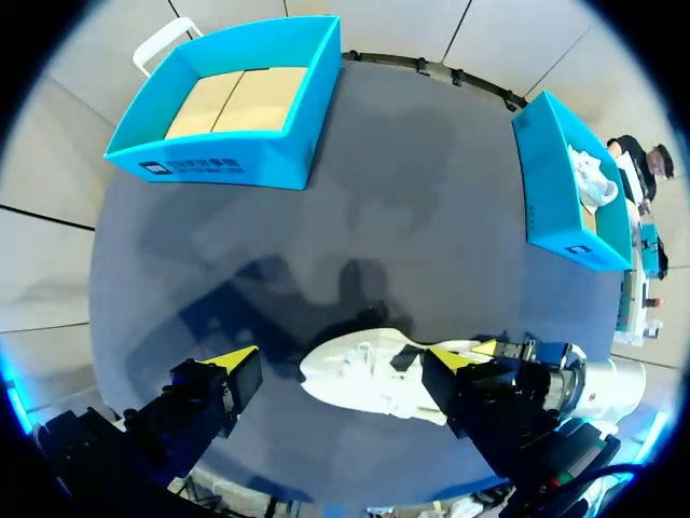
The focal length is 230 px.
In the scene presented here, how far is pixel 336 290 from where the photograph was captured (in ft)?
1.048

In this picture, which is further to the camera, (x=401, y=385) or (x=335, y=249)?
(x=335, y=249)

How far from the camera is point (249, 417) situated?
1.004 ft

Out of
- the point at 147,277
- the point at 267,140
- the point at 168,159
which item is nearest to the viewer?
the point at 267,140

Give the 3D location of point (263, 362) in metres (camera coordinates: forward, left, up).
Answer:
(0.313, 0.122, -0.149)

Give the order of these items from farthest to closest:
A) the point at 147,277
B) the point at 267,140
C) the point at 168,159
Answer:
the point at 147,277 > the point at 168,159 > the point at 267,140

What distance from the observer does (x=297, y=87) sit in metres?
0.334

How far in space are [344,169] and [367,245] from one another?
122mm

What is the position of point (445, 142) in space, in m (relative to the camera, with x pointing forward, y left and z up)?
(0.334, -0.182, 0.215)

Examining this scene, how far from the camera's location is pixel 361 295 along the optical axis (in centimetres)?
32.0

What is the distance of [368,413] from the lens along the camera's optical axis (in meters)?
0.308

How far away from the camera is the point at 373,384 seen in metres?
0.239

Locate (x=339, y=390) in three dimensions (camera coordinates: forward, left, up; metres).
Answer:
(0.248, 0.005, -0.153)

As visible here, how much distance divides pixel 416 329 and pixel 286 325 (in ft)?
0.629

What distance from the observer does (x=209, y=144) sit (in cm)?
19.8

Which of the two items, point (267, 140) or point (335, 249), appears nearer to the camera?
point (267, 140)

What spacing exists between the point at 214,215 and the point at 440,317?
1.288 ft

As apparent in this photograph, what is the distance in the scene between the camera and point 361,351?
259 millimetres

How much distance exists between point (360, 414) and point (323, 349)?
0.146 m

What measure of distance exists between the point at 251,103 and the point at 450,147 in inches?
14.92

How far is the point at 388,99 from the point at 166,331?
593mm

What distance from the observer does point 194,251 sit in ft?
1.053
